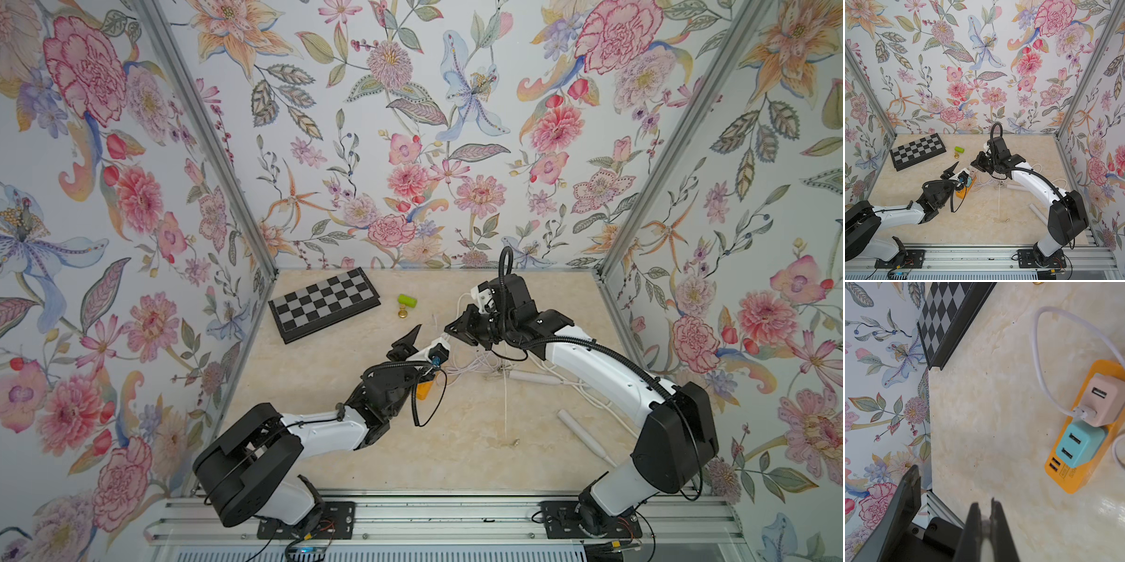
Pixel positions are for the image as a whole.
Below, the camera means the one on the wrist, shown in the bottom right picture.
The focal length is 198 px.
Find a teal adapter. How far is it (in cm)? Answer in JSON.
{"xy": [1081, 445], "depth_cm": 19.3}
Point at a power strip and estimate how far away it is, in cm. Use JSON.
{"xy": [1081, 476], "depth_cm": 24.0}
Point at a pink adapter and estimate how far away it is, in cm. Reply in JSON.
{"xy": [1107, 399], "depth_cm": 17.4}
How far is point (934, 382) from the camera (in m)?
0.629
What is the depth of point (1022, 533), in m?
0.368
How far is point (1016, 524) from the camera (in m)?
0.378
